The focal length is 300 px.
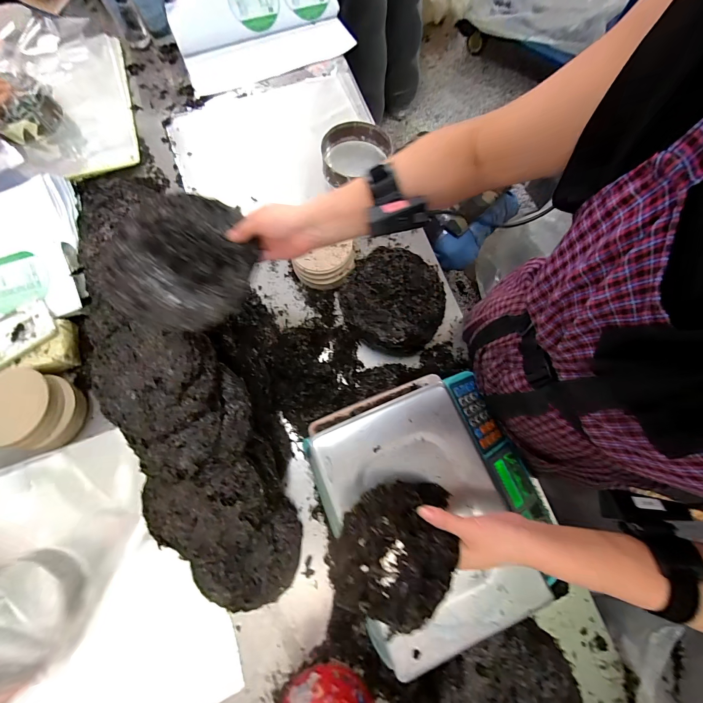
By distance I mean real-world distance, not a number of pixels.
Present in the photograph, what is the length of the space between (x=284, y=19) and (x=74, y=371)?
45.11 inches

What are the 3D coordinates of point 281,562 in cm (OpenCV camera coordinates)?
(-12.8, 38.6, 55.7)

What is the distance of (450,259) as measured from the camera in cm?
100.9

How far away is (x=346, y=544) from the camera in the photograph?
34.0cm

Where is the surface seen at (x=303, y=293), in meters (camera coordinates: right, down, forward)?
(-0.113, -0.136, 0.713)

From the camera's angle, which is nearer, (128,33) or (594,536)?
(594,536)

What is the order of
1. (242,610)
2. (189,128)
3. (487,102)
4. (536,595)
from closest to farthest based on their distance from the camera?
(536,595)
(242,610)
(189,128)
(487,102)

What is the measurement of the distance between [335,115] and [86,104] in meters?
0.697

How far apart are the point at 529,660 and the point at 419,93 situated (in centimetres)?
253.3

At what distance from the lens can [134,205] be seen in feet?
2.361

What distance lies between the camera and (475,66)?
6.293 feet

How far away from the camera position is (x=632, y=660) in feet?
1.680

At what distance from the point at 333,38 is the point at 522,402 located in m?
1.295

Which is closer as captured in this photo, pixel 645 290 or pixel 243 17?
pixel 645 290

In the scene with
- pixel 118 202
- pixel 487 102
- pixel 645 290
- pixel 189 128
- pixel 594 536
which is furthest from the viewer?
pixel 487 102

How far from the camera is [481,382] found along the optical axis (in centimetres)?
49.6

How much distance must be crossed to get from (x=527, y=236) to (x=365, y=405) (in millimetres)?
935

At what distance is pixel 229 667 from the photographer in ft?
1.782

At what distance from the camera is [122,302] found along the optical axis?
0.390 metres

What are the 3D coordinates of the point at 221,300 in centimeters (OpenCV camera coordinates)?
(-17.6, -6.9, 41.2)

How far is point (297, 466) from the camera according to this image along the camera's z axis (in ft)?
2.017

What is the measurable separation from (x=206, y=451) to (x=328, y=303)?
15.42 inches

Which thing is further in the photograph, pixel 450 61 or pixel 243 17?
pixel 450 61
